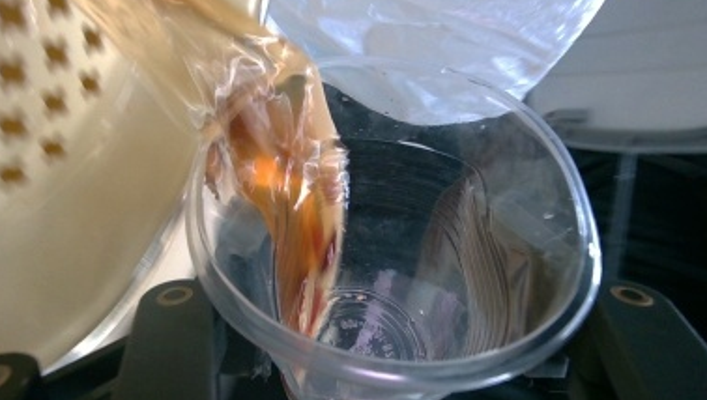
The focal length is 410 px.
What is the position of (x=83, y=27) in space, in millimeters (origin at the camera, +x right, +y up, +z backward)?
(-63, 40, -92)

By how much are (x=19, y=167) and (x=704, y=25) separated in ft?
1.336

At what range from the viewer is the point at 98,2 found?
93 mm

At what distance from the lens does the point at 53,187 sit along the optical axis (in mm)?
97

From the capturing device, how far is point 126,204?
0.112 meters

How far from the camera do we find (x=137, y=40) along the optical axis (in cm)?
10.6

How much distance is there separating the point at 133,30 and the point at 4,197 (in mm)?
52

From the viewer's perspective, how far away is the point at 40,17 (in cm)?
8.0

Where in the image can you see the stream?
(290, 204)

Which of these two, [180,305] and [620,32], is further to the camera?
[620,32]

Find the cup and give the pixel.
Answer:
(466, 253)

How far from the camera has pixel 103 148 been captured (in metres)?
0.105

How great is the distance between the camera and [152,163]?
10.4 centimetres

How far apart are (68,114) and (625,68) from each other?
35.1 cm

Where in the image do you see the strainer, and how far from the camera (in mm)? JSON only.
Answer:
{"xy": [28, 113], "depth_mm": 85}

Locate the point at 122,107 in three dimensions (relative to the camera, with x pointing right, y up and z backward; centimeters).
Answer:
(-6.3, 2.5, -10.7)

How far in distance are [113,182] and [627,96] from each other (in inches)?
13.13

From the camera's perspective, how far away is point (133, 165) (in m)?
0.111

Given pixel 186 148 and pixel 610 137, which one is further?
pixel 610 137

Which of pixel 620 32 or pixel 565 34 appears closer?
pixel 565 34
